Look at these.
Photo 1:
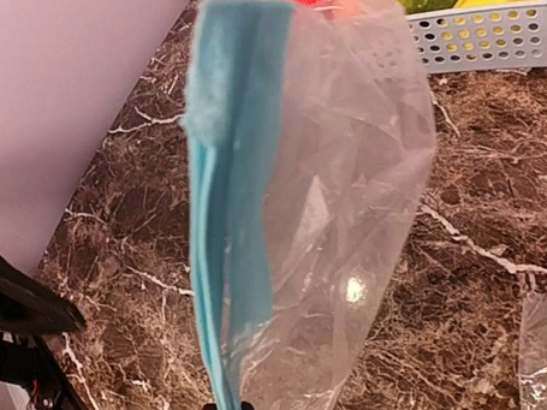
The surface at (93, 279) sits 0.525 metres from the camera.
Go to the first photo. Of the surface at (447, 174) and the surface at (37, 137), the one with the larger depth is the surface at (37, 137).
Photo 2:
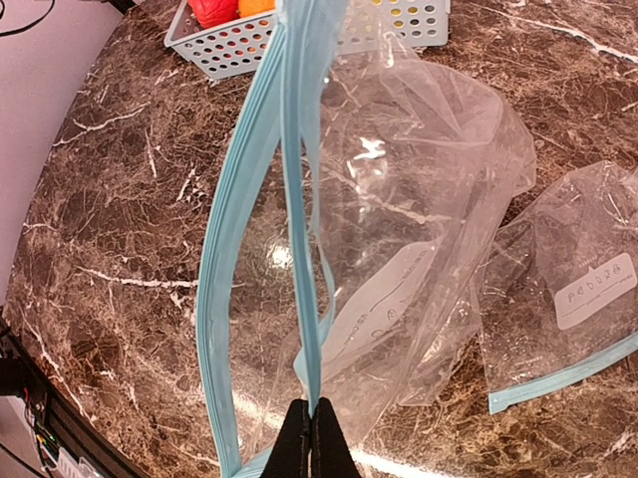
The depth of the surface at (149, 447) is 0.285 metres.
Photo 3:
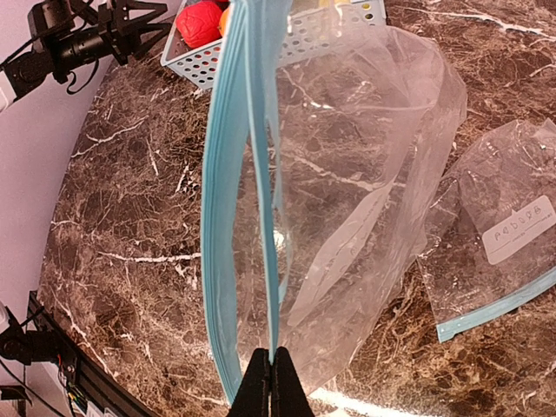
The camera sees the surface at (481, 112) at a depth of 0.233 metres.
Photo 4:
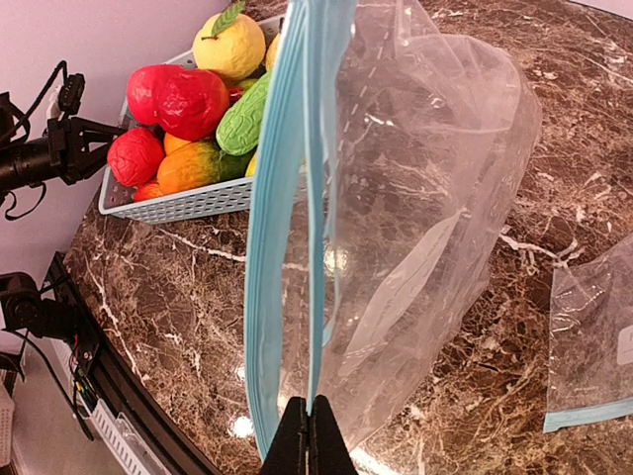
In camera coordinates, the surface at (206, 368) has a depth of 0.334 metres.
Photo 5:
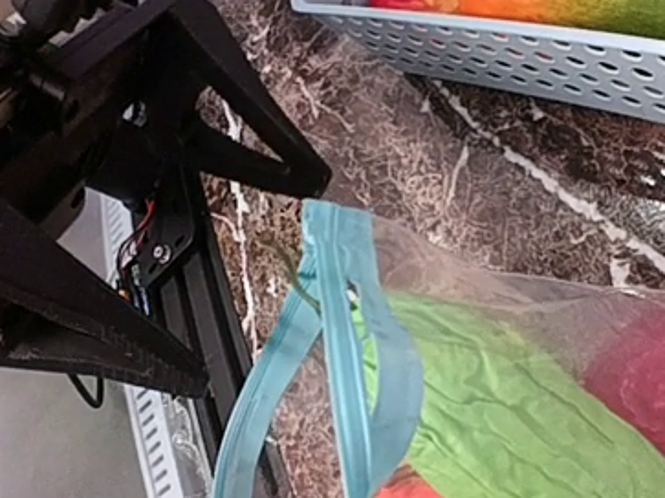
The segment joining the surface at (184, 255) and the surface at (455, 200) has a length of 0.216 metres.
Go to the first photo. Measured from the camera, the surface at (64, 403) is 0.449 metres away.
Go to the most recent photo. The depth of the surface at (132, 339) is 0.151 metres.
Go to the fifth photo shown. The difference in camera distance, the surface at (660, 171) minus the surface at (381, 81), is -0.129 metres.
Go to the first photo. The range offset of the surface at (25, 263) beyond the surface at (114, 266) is 0.151 metres.
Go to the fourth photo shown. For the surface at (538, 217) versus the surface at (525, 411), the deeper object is the surface at (538, 217).
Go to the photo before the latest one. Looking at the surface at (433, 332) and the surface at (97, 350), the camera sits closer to the surface at (433, 332).
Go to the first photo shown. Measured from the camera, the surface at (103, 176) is 0.628 metres away.
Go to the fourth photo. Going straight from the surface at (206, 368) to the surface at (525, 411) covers 0.307 metres.
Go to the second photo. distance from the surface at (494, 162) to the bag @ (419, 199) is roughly 0.071 metres
